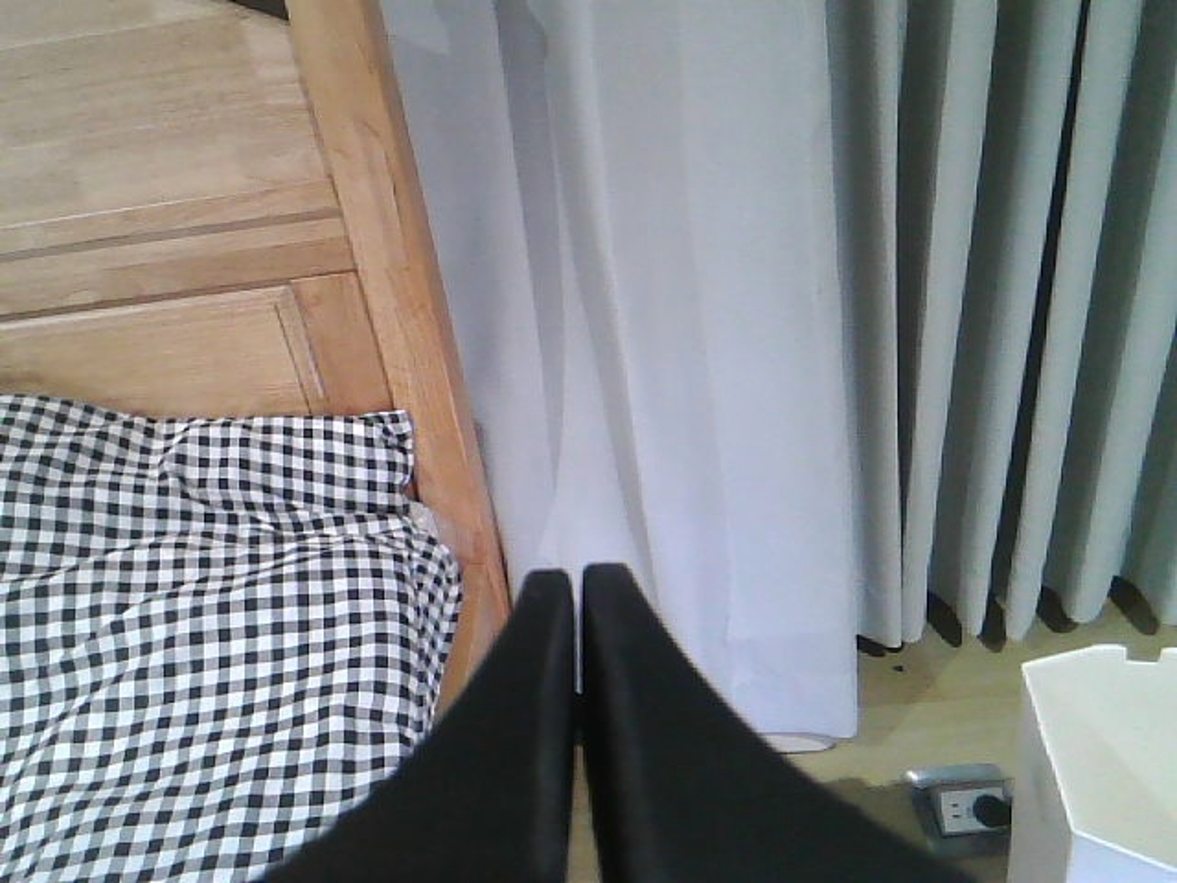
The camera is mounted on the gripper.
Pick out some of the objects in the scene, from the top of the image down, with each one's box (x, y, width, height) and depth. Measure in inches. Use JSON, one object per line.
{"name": "wooden bed frame", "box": [0, 0, 509, 705], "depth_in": 32.4}
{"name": "white curtain", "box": [384, 0, 793, 738], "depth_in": 37.4}
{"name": "checkered bedding", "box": [0, 396, 460, 485], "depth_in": 28.9}
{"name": "white bin", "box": [1008, 646, 169, 237], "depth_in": 29.8}

